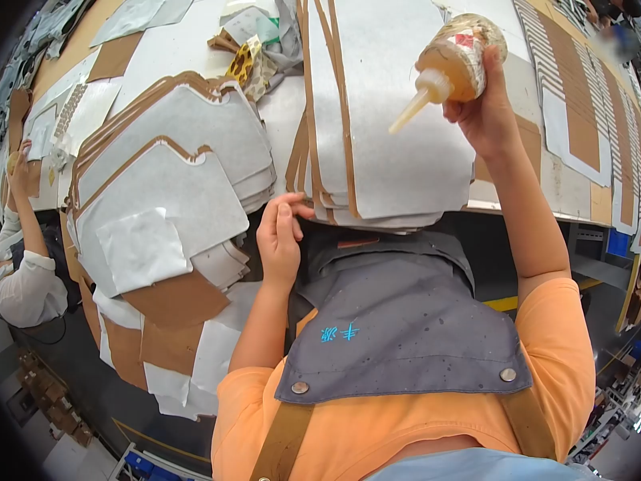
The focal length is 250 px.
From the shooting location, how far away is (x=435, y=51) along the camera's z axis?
13.7cm

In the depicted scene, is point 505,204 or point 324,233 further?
point 324,233

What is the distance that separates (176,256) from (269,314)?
0.506 feet

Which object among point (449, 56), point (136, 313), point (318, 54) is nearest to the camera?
point (449, 56)

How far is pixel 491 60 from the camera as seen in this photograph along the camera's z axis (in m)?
0.127

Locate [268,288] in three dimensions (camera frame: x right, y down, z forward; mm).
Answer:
(-69, 63, 314)

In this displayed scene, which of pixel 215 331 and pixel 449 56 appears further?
pixel 215 331

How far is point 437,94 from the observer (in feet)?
0.509

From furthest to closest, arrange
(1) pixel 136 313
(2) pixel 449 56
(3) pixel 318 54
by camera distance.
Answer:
(1) pixel 136 313, (3) pixel 318 54, (2) pixel 449 56

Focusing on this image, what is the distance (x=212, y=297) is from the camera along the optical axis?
1.220 ft

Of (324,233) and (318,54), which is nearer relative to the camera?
(318,54)

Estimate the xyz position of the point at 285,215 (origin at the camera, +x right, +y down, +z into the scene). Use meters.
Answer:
(-0.041, -0.029, 0.284)

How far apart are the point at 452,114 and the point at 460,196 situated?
146mm

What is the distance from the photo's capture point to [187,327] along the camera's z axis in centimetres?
40.1

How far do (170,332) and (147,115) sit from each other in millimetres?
390

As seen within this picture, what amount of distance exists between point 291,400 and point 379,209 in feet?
0.786

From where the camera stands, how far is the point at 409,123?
0.889 ft

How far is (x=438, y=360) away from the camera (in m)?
0.159

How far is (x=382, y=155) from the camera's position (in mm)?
283

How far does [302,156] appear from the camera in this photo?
32.1cm

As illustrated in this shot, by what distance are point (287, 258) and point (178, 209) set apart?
167 millimetres

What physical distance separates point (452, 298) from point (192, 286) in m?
0.360

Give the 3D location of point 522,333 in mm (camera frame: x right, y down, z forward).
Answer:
(212, 103, 182)
